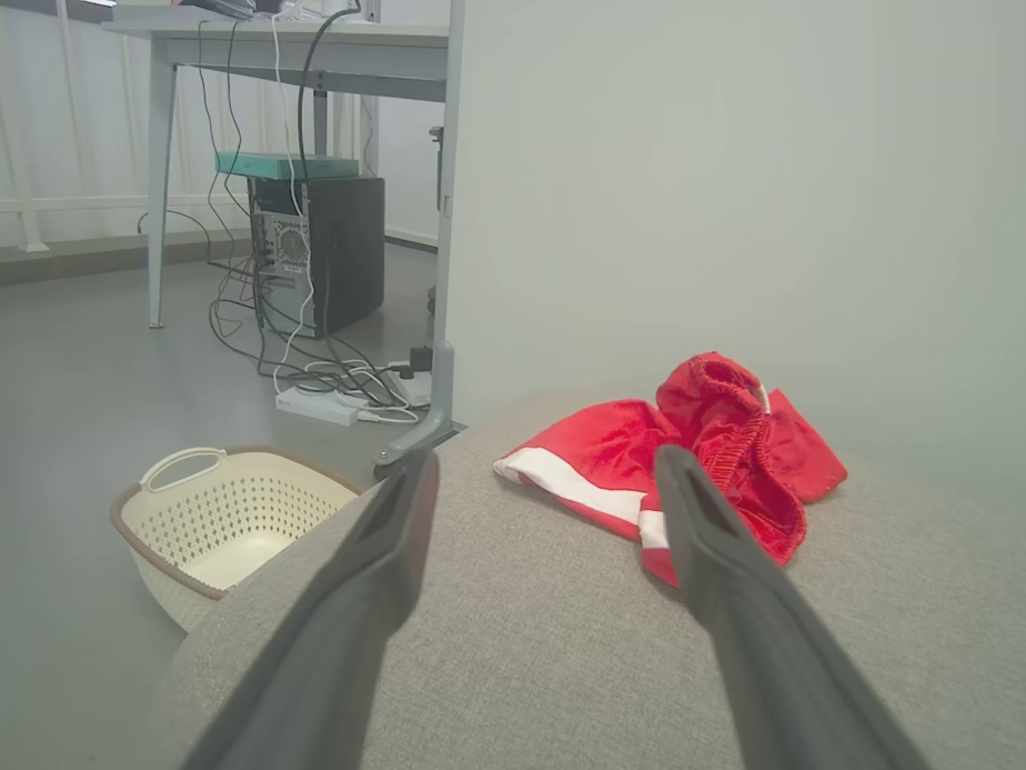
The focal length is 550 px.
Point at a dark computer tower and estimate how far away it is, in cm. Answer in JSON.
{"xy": [341, 229], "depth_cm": 174.8}
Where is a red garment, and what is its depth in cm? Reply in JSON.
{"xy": [751, 426], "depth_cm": 33.4}
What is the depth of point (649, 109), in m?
0.786
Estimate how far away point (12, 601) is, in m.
0.686
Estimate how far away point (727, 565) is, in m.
0.075
